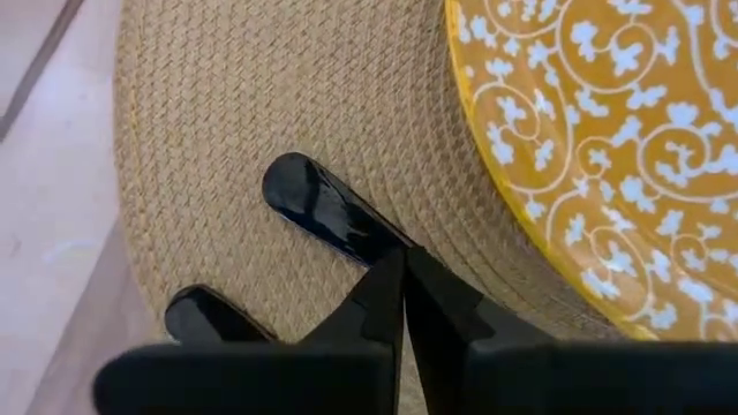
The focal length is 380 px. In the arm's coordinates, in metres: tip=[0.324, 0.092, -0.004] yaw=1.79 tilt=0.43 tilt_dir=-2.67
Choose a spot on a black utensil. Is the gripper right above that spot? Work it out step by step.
Black utensil: at (324, 210)
Where the gripper would land: (402, 271)
Error right in the picture ≈ -0.023 m
Error up in the picture ≈ 0.018 m
Picture right, in the arm's axes = (cos(yaw), sin(yaw)) = (cos(1.79), sin(1.79)) = (-0.217, 0.976)
Picture up, in the arm's axes = (-sin(yaw), cos(yaw)) = (-0.976, -0.217)
Move = error right × picture right + error up × picture up = -0.023 × (-0.217, 0.976) + 0.018 × (-0.976, -0.217) = (-0.013, -0.026) m
Goal = tip + move = (0.324, 0.092) + (-0.013, -0.026) = (0.311, 0.066) m
Distance to move = √((-0.013)² + (-0.026)²) = 0.029 m
Lined up (within 0.02 m)? 0.029 ≥ 0.02, so no
